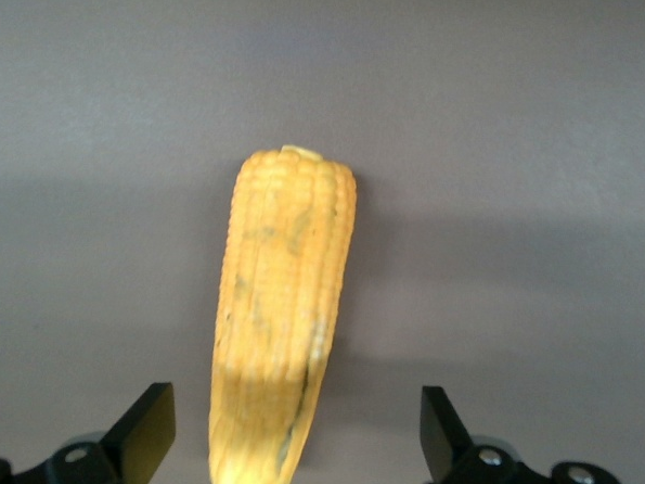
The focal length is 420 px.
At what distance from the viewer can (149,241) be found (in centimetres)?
20.3

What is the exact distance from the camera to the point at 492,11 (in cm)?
18.1

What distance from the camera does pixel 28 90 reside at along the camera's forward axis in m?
0.20

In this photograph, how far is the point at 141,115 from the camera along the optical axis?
195mm

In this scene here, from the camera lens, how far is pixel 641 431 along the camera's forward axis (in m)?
0.20

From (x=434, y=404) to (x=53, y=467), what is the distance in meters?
0.10

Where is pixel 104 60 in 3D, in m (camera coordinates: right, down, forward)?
(-0.100, -0.083, 0.193)

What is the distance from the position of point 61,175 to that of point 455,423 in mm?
201

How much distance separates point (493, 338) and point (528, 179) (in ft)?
0.25

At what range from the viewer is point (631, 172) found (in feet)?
0.61

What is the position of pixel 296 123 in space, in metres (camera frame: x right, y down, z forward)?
(-0.012, -0.054, 0.192)

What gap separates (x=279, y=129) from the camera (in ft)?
0.63

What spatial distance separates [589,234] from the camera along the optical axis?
19.1 centimetres

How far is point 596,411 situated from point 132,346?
0.765ft

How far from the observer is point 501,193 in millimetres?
191

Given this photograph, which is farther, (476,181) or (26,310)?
(26,310)

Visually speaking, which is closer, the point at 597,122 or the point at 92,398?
the point at 597,122

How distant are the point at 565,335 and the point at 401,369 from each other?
0.08 m

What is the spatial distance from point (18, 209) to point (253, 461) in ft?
0.53

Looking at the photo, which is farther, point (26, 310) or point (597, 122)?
point (26, 310)

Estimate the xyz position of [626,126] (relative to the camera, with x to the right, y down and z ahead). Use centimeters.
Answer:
(13.6, -5.2, 18.4)
